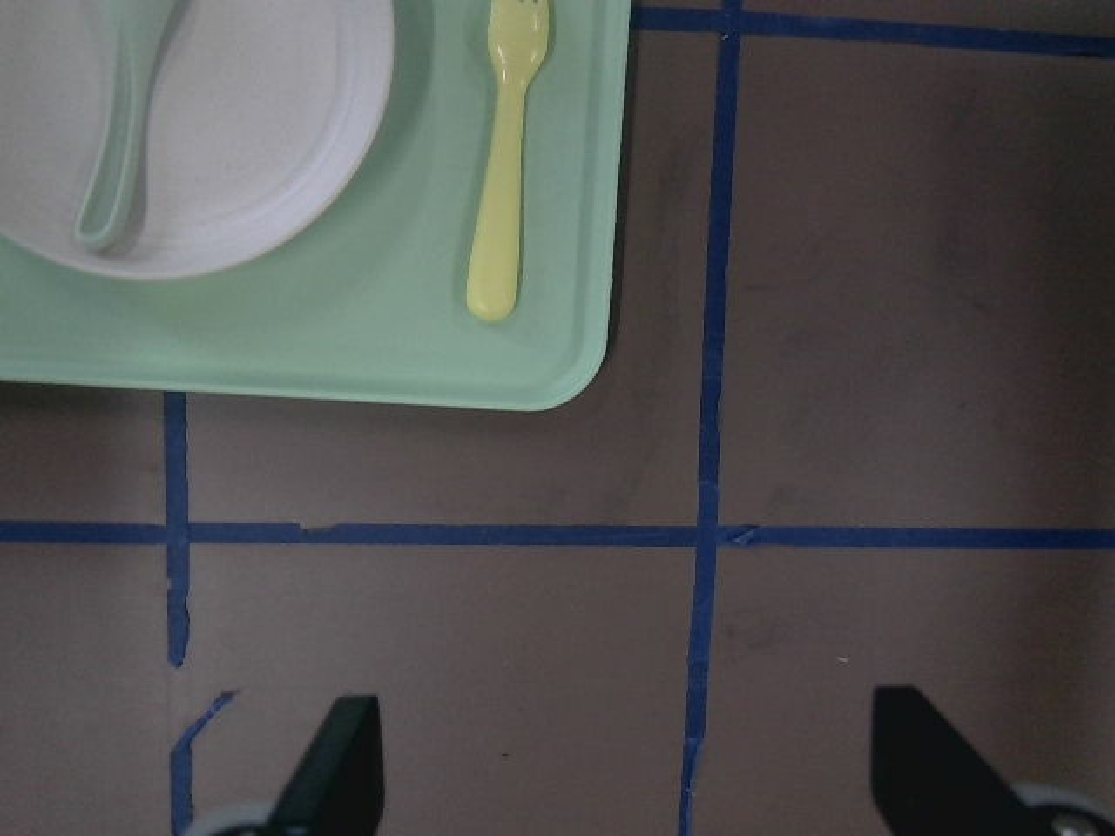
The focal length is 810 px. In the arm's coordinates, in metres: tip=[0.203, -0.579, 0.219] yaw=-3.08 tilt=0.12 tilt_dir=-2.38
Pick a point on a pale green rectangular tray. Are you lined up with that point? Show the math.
Pale green rectangular tray: at (351, 314)
Spot straight below the gripper: (549, 530)
Gap right in the image ≈ -0.088 m
Gap up in the image ≈ 0.103 m
Image right, in the arm's axes = (cos(yaw), sin(yaw)) = (cos(-3.08), sin(-3.08)) = (-0.998, -0.062)
Image up, in the arm's axes = (-sin(yaw), cos(yaw)) = (0.062, -0.998)
Move = gap right · image right + gap up · image up = -0.088 · (-0.998, -0.062) + 0.103 · (0.062, -0.998) = (0.094, -0.097) m
New position = tip + move = (0.203, -0.579) + (0.094, -0.097) = (0.297, -0.676) m
Distance to move = √(0.094² + (-0.097)²) = 0.135 m
Lined up (within 0.02 m)? 0.135 ≥ 0.02, so no
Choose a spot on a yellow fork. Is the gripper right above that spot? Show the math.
Yellow fork: at (516, 26)
Spot straight below the gripper: (549, 530)
Gap right in the image ≈ -0.011 m
Gap up in the image ≈ 0.223 m
Image right, in the arm's axes = (cos(yaw), sin(yaw)) = (cos(-3.08), sin(-3.08)) = (-0.998, -0.062)
Image up, in the arm's axes = (-sin(yaw), cos(yaw)) = (0.062, -0.998)
Move = gap right · image right + gap up · image up = -0.011 · (-0.998, -0.062) + 0.223 · (0.062, -0.998) = (0.025, -0.222) m
New position = tip + move = (0.203, -0.579) + (0.025, -0.222) = (0.228, -0.801) m
Distance to move = √(0.025² + (-0.222)²) = 0.223 m
Lined up (within 0.02 m)? 0.223 ≥ 0.02, so no
